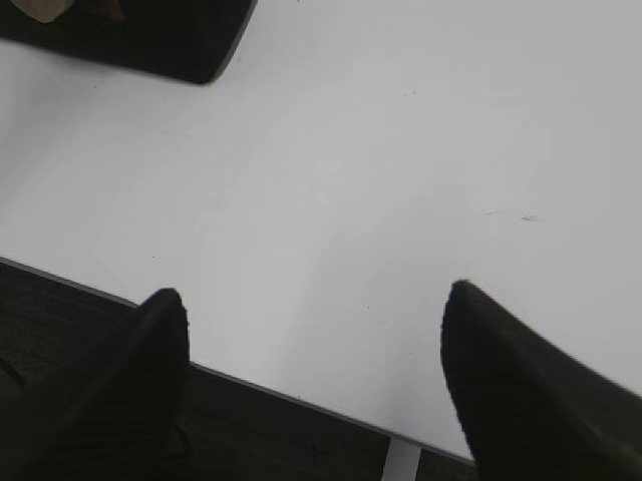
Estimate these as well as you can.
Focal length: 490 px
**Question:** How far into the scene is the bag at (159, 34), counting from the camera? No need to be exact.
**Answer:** 39 centimetres

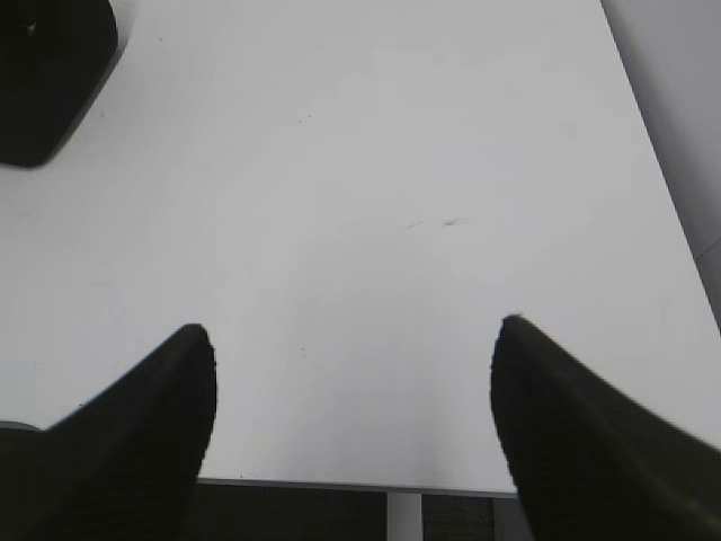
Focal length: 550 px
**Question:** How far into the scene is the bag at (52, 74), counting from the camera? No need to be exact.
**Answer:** 38 centimetres

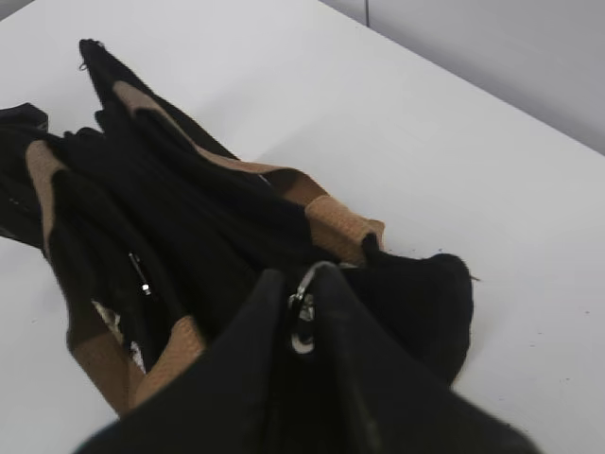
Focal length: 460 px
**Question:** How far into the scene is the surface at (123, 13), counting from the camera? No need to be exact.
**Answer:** 59 centimetres

